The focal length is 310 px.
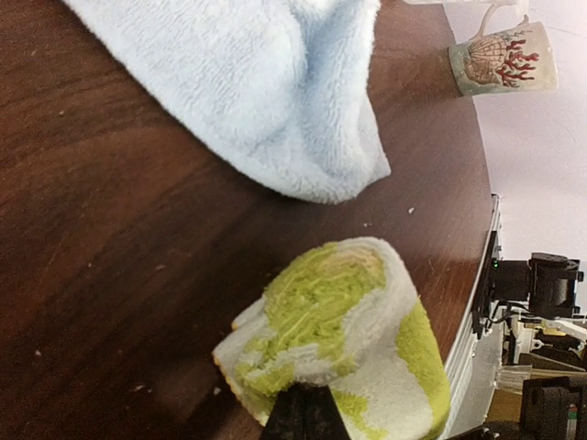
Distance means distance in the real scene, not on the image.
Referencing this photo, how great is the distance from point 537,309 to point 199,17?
48.0 cm

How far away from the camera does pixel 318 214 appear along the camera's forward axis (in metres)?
0.131

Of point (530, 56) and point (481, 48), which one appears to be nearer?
point (530, 56)

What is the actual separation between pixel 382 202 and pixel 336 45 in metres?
0.095

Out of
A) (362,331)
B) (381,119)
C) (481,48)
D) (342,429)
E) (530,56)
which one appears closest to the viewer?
(342,429)

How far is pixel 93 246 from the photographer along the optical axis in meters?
0.066

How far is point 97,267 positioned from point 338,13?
115 millimetres

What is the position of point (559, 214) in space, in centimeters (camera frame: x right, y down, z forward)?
(52.7, -3.1, 47.8)

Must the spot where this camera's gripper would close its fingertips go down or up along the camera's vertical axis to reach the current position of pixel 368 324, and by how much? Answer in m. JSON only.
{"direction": "up", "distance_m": 0.026}

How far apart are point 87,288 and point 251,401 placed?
5.8cm

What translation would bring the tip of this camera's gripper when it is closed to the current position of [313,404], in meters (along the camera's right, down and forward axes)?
(0.002, -0.006, -0.019)

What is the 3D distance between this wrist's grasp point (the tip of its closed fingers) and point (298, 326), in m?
0.026

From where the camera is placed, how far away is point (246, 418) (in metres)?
0.099

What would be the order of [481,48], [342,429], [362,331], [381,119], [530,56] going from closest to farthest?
[342,429] → [362,331] → [381,119] → [530,56] → [481,48]

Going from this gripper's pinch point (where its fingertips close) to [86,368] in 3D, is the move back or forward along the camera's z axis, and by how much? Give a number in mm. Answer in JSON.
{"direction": "back", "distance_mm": 31}

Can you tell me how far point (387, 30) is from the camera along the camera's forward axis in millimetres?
195

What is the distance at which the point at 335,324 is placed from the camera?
85mm

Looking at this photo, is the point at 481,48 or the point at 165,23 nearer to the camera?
the point at 165,23

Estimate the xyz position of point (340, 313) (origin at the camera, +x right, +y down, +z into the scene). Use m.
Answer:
(0.011, 0.024, 0.086)

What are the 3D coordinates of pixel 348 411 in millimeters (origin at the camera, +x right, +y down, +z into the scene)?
(15, 60, 90)

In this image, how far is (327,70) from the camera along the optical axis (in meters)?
0.104

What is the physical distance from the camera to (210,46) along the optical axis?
8.4 cm

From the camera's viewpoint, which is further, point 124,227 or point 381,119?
point 381,119

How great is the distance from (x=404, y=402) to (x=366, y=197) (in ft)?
0.334

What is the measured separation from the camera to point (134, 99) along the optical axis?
0.073 m

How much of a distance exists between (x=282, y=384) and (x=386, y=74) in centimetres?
19.3

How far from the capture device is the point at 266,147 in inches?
3.98
